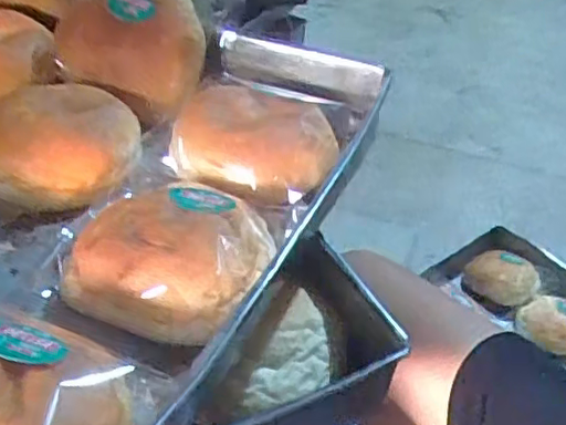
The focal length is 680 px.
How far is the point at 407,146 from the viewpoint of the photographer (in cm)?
139.3

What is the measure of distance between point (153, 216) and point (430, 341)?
0.790 ft

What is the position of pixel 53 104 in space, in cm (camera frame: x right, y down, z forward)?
(-15.1, -7.1, 44.3)

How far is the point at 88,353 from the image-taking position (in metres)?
0.298

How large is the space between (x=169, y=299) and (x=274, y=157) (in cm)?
12.3

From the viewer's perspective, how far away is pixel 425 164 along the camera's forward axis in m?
1.380

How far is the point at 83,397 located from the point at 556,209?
115.4 centimetres

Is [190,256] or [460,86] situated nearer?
[190,256]

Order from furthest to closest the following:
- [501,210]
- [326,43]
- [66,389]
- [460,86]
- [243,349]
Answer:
[326,43], [460,86], [501,210], [243,349], [66,389]

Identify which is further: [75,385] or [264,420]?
[264,420]

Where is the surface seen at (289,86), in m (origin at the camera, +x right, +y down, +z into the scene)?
(0.004, -0.087, 0.471)

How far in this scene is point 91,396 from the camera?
0.277 m

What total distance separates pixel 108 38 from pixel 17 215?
0.459ft

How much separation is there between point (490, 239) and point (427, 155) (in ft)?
0.998

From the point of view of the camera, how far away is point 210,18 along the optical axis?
1.596 feet

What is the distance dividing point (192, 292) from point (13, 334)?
8.7 cm

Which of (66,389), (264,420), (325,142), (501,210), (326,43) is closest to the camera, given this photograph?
(66,389)

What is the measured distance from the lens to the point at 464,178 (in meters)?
1.357

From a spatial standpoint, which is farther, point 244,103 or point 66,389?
point 244,103

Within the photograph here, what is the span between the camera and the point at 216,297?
34.1cm

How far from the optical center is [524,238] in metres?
1.138

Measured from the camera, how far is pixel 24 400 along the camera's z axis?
263mm

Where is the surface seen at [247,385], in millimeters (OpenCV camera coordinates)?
(-20, 95, 373)
